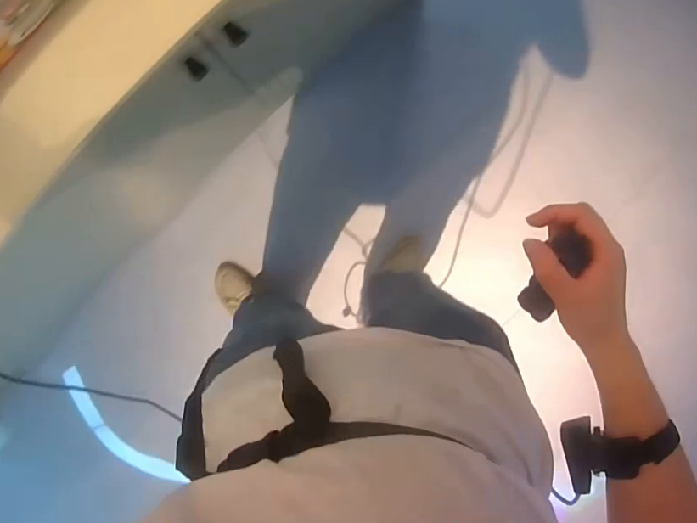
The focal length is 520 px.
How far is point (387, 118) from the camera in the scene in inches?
50.96

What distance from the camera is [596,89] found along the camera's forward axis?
133.3 centimetres

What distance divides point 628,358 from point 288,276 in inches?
42.50

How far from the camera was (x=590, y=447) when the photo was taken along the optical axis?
42.1 centimetres

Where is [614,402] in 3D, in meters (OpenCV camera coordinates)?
(0.225, 0.117, 0.389)

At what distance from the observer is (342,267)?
1390 millimetres

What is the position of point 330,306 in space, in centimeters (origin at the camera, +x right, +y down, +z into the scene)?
(-4.7, 12.0, 140.1)

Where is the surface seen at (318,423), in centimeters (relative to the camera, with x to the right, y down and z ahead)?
(-2.2, 12.6, 39.6)

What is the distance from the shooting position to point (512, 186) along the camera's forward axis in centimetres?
137.6

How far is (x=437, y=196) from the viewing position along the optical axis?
136.7cm

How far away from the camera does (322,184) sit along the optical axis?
51.96 inches

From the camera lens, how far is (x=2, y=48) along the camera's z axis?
436 millimetres

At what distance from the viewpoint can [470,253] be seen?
1397mm
